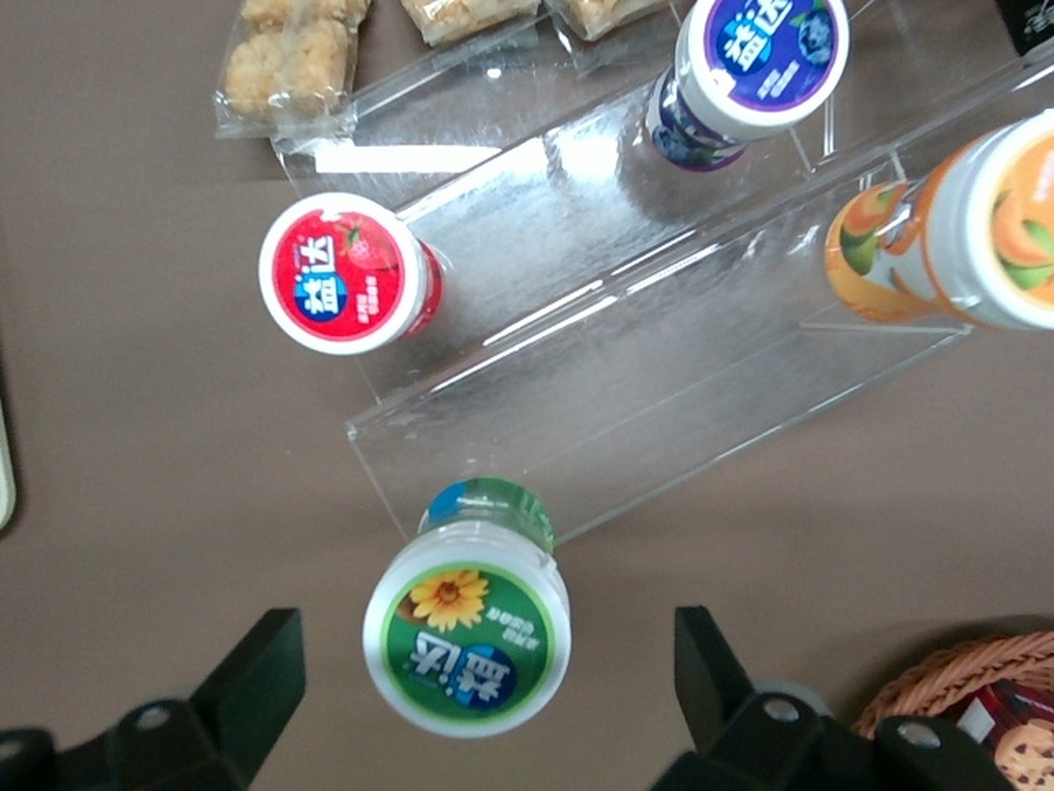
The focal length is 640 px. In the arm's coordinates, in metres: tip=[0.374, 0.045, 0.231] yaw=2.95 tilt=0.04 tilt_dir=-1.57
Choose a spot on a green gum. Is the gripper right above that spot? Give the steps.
Green gum: at (466, 636)
Where the gripper would land: (496, 601)
Offset right in the image ≈ -0.008 m
Offset up in the image ≈ -0.009 m
Image right, in the arm's axes = (cos(yaw), sin(yaw)) = (cos(2.95), sin(2.95)) = (-0.982, 0.190)
Image up, in the arm's axes = (-sin(yaw), cos(yaw)) = (-0.190, -0.982)
Move = offset right * image right + offset up * image up = -0.008 * (-0.982, 0.190) + (-0.009) * (-0.190, -0.982) = (0.010, 0.007) m
Goal = tip + move = (0.374, 0.045) + (0.010, 0.007) = (0.384, 0.052) m
Length of the move = sqrt(0.010^2 + 0.007^2) = 0.012 m
Lined up (within 0.02 m)? 0.012 < 0.02, so yes
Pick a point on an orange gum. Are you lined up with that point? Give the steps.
Orange gum: at (964, 228)
Where the gripper would land: (496, 601)
Offset right in the image ≈ 0.120 m
Offset up in the image ≈ 0.092 m
Image right, in the arm's axes = (cos(yaw), sin(yaw)) = (cos(2.95), sin(2.95)) = (-0.982, 0.190)
Image up, in the arm's axes = (-sin(yaw), cos(yaw)) = (-0.190, -0.982)
Move = offset right * image right + offset up * image up = 0.120 * (-0.982, 0.190) + 0.092 * (-0.190, -0.982) = (-0.135, -0.068) m
Goal = tip + move = (0.374, 0.045) + (-0.135, -0.068) = (0.239, -0.023) m
Length of the move = sqrt((-0.135)^2 + (-0.068)^2) = 0.151 m
Lined up (within 0.02 m)? 0.151 >= 0.02, so no
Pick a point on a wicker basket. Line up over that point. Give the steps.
Wicker basket: at (946, 701)
Where the gripper would land: (496, 601)
Offset right in the image ≈ 0.234 m
Offset up in the image ≈ -0.138 m
Image right, in the arm's axes = (cos(yaw), sin(yaw)) = (cos(2.95), sin(2.95)) = (-0.982, 0.190)
Image up, in the arm's axes = (-sin(yaw), cos(yaw)) = (-0.190, -0.982)
Move = offset right * image right + offset up * image up = 0.234 * (-0.982, 0.190) + (-0.138) * (-0.190, -0.982) = (-0.204, 0.180) m
Goal = tip + move = (0.374, 0.045) + (-0.204, 0.180) = (0.170, 0.225) m
Length of the move = sqrt((-0.204)^2 + 0.180^2) = 0.272 m
Lined up to begin with (within 0.02 m)? 0.272 >= 0.02, so no
